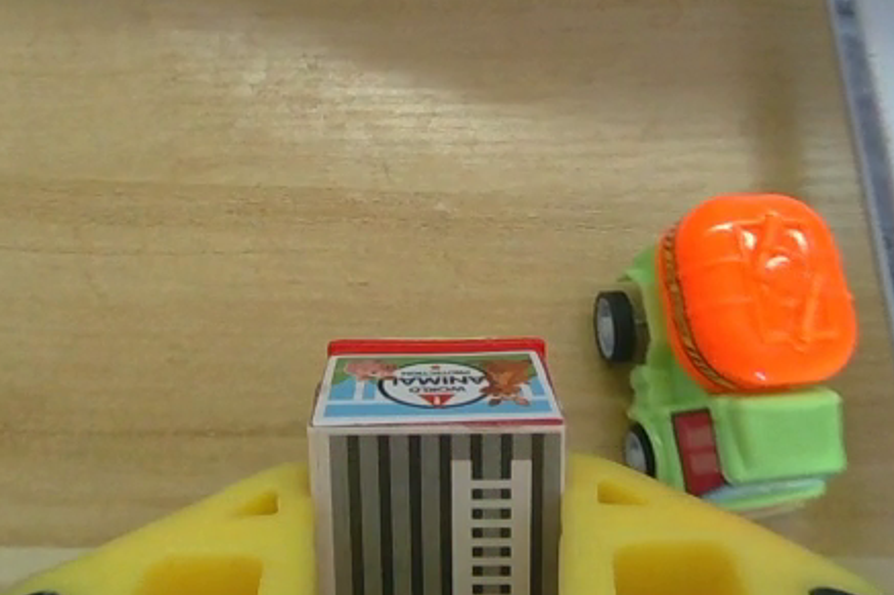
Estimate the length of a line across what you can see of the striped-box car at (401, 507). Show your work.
Real size ~ 2.3 cm
Edge pixels: (316, 507), (559, 507)
Size in the image = 559 - 316 = 243 px
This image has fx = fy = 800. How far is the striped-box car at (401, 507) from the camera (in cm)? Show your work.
Depth = focal length * real size / size in the image = 800 * 2.3 / 243 = 7.6 cm
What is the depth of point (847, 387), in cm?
14.7
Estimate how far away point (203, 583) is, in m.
0.072
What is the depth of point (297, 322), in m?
0.147
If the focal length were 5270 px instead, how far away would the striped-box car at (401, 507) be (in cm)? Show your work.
Depth = focal length * real size / size in the image = 5270 * 2.3 / 243 = 49.9 cm
